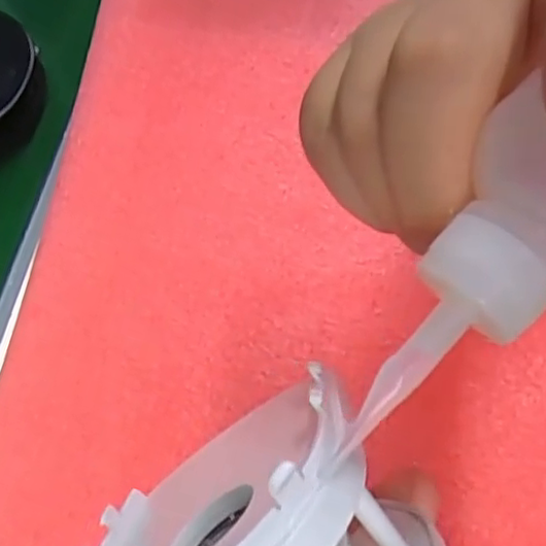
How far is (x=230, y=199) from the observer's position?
32.4 centimetres

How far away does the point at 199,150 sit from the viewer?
1.100 feet

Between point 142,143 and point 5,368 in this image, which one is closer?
point 5,368

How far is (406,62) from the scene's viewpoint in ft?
0.363

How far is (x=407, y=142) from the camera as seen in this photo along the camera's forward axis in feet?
0.375

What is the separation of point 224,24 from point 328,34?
0.197 feet

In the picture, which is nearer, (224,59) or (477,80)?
(477,80)

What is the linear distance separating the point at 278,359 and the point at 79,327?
0.088 m

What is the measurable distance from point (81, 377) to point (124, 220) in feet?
0.258

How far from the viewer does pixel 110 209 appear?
32.2 centimetres

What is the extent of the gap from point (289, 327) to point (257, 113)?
120 millimetres

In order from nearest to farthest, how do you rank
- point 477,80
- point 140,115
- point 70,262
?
point 477,80 < point 70,262 < point 140,115

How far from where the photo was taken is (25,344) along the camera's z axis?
28.7cm

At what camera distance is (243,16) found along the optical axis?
1.223 ft

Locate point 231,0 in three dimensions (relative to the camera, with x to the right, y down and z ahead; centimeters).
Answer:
(-2.4, -15.9, 37.7)

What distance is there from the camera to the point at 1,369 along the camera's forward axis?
28.1cm

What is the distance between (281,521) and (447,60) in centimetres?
7.6

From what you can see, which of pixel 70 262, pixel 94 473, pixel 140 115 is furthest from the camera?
pixel 140 115

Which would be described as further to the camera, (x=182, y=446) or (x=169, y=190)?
(x=169, y=190)

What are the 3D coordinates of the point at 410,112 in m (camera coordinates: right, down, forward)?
(0.023, -0.027, 0.111)

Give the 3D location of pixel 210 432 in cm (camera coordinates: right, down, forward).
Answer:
(-2.5, 6.3, 27.4)

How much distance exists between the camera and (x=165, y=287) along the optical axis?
302 mm

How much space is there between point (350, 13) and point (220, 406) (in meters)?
0.239
